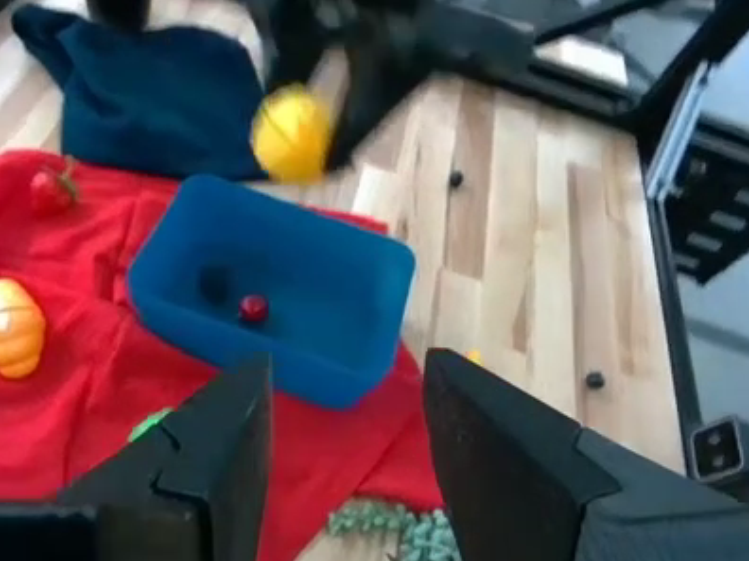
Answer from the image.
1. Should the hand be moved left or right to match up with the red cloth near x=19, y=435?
left
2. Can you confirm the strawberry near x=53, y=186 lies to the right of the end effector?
no
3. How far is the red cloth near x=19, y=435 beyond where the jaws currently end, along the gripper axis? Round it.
24 centimeters
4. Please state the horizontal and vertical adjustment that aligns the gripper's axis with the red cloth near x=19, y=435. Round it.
19 centimeters to the left, 18 centimeters down
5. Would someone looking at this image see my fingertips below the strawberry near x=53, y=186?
yes
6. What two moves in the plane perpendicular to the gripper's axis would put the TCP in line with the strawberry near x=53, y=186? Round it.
21 centimeters to the left, 5 centimeters down
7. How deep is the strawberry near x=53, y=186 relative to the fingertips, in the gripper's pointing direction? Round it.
39 centimeters
